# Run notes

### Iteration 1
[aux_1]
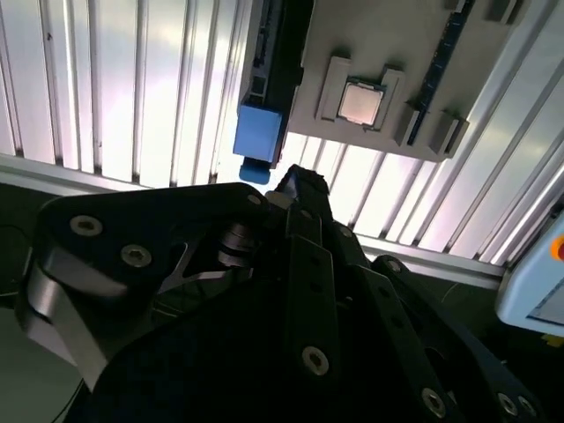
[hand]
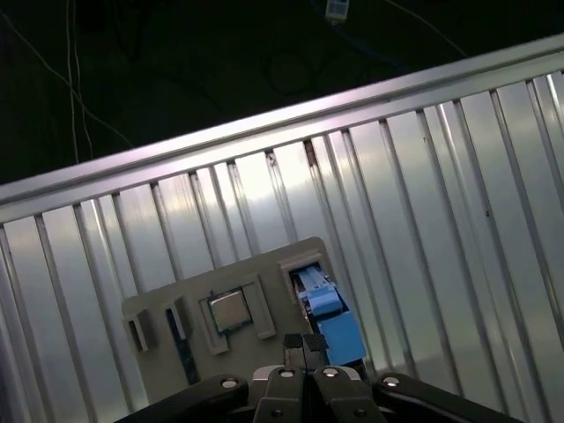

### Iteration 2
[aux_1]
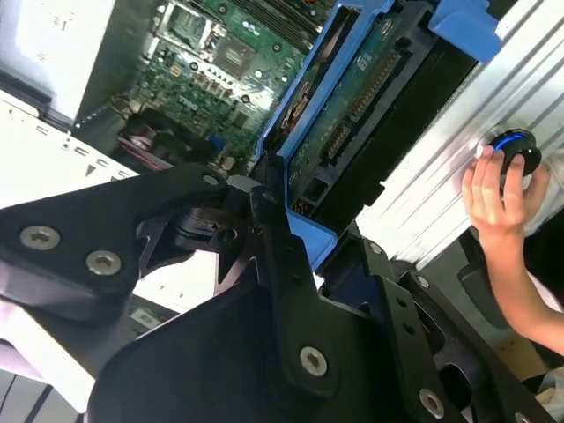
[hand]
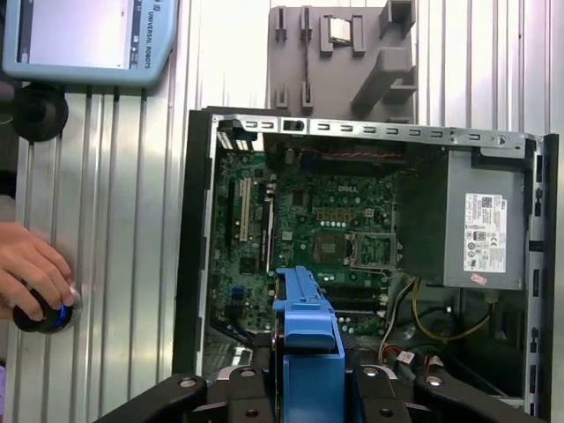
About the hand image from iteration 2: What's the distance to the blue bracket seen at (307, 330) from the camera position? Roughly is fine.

123 millimeters

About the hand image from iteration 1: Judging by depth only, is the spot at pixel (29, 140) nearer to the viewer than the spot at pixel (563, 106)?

No

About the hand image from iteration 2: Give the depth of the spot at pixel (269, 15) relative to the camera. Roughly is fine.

513 millimeters

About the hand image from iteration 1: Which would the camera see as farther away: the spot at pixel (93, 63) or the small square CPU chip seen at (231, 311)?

The spot at pixel (93, 63)

